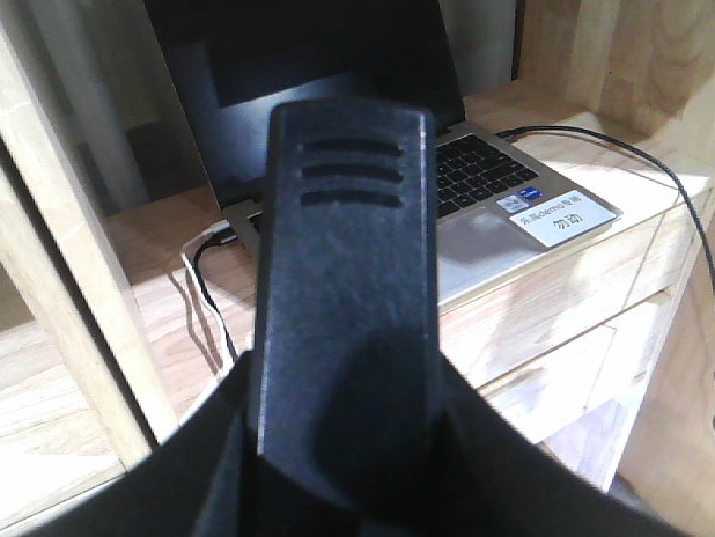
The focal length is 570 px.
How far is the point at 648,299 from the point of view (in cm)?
67.5

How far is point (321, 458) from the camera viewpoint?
9.6 centimetres

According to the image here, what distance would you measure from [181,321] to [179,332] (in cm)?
1.3

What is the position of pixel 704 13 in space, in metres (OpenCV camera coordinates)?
(0.326, -0.240, 0.537)

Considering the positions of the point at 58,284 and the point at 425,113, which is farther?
the point at 58,284

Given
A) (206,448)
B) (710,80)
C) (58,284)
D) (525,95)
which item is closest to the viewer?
(206,448)

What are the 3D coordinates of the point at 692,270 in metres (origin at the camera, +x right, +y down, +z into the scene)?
(0.383, 0.001, 0.670)

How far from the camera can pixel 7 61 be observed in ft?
0.765

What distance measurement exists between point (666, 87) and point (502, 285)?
0.307 metres

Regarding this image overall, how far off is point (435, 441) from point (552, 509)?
0.105 feet

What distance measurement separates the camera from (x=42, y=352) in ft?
1.509

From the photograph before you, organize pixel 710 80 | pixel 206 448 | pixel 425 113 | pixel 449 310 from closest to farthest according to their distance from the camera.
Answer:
pixel 206 448, pixel 425 113, pixel 449 310, pixel 710 80

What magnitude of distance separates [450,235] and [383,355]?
1.408 ft

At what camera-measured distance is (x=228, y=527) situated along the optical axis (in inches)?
3.47

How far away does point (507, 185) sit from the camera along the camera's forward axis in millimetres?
572

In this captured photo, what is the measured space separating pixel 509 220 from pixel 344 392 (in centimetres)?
46.0

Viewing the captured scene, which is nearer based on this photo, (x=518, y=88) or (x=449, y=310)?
(x=449, y=310)

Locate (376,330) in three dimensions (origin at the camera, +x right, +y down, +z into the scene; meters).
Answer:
(0.003, 0.011, 0.102)

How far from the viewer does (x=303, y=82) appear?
0.584 meters

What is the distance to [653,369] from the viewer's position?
78.4 centimetres

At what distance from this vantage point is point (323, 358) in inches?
4.00

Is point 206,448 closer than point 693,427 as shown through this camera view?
Yes

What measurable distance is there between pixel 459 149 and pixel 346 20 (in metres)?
0.185
